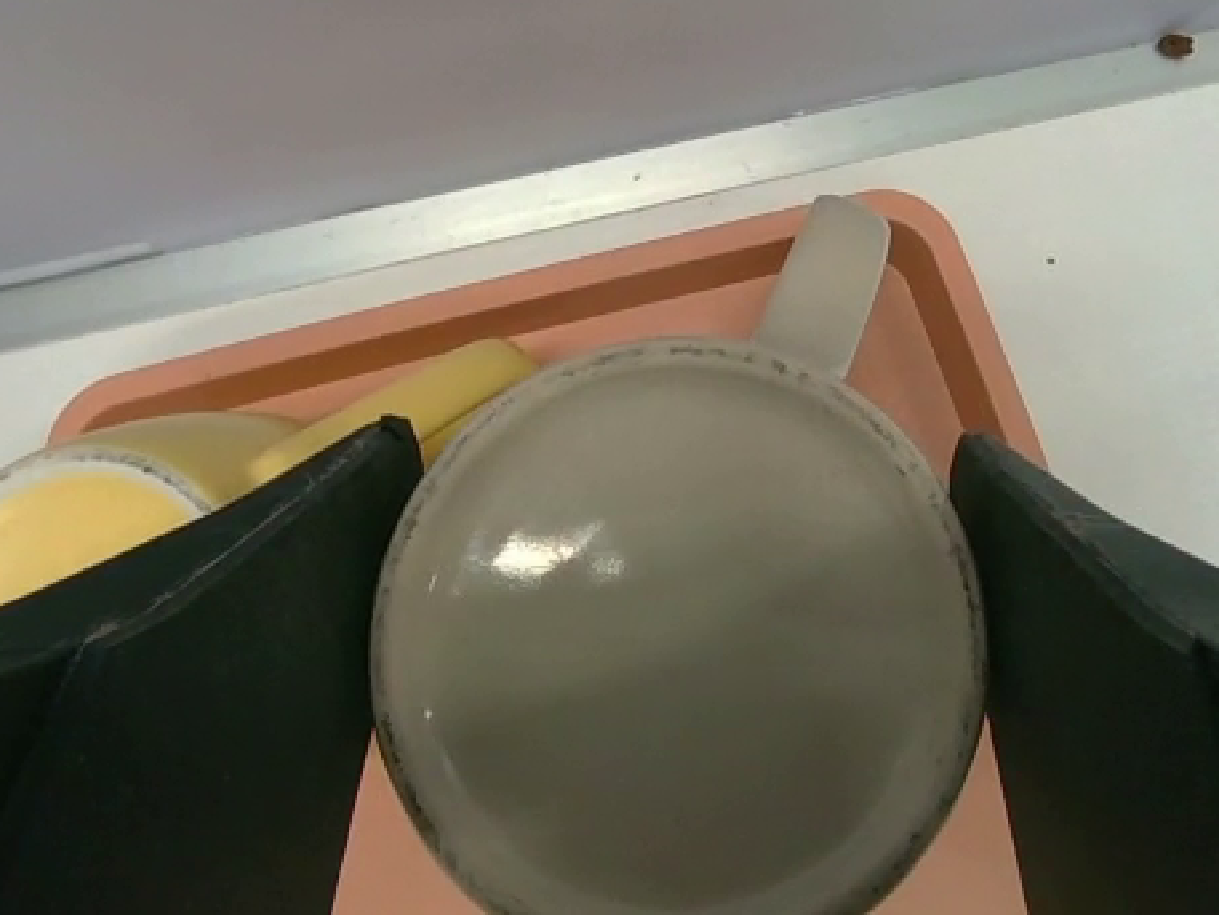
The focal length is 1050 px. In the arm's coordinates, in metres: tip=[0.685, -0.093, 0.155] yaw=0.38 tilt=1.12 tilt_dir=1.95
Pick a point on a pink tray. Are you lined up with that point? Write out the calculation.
Pink tray: at (932, 364)
Going straight down, the gripper lands at: (682, 455)
Offset right in the image ≈ 0.060 m
Offset up in the image ≈ 0.039 m
Image right, in the arm's axes = (cos(yaw), sin(yaw)) = (cos(0.38), sin(0.38)) = (0.929, 0.371)
Image up, in the arm's axes = (-sin(yaw), cos(yaw)) = (-0.371, 0.929)
Move = offset right · image right + offset up · image up = 0.060 · (0.929, 0.371) + 0.039 · (-0.371, 0.929) = (0.041, 0.058) m
New position = tip + move = (0.685, -0.093) + (0.041, 0.058) = (0.726, -0.035) m
Length of the move = √(0.041² + 0.058²) = 0.071 m
Lined up (within 0.02 m)? 0.071 ≥ 0.02, so no
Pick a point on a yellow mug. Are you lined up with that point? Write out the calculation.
Yellow mug: at (68, 508)
Going straight down, the gripper lands at: (682, 455)
Offset right in the image ≈ -0.096 m
Offset up in the image ≈ -0.008 m
Image right, in the arm's axes = (cos(yaw), sin(yaw)) = (cos(0.38), sin(0.38)) = (0.929, 0.371)
Image up, in the arm's axes = (-sin(yaw), cos(yaw)) = (-0.371, 0.929)
Move = offset right · image right + offset up · image up = -0.096 · (0.929, 0.371) + (-0.008) · (-0.371, 0.929) = (-0.086, -0.043) m
New position = tip + move = (0.685, -0.093) + (-0.086, -0.043) = (0.599, -0.136) m
Length of the move = √((-0.086)² + (-0.043)²) = 0.096 m
Lined up (within 0.02 m)? 0.096 ≥ 0.02, so no
